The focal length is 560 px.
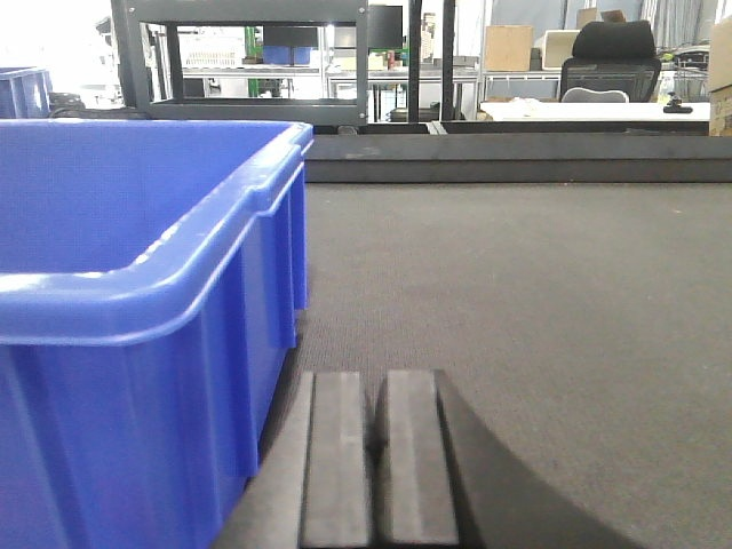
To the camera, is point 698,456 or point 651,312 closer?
point 698,456

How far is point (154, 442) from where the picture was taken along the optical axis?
0.191 meters

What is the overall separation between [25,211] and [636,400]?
1.684 ft

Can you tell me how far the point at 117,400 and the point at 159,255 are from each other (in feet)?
0.156

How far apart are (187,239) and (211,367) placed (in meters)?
0.061

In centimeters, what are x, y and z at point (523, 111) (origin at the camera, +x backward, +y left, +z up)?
(-240.9, -66.9, 61.3)

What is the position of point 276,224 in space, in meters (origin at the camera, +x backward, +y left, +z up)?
(-0.358, 0.056, 0.020)

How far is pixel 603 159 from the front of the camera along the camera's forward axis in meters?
0.988

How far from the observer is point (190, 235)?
0.198 m

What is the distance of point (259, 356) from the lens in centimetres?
33.0

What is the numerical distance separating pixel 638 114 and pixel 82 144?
2.301 m

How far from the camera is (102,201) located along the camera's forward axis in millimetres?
494

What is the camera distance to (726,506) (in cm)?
30.3

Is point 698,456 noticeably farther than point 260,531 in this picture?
Yes

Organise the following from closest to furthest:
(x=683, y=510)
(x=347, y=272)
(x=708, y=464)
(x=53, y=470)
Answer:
(x=53, y=470) → (x=683, y=510) → (x=708, y=464) → (x=347, y=272)

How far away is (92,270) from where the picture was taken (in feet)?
1.675

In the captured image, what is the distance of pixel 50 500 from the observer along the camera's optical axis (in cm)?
19.3

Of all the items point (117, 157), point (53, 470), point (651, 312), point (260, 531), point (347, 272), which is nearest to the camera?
point (260, 531)

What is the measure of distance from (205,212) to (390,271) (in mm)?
413

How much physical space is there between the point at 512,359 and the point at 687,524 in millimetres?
172

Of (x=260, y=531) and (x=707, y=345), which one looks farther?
(x=707, y=345)

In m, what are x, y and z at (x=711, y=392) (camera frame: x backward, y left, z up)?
(-0.401, -0.243, -0.096)

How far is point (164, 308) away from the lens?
15.9 centimetres
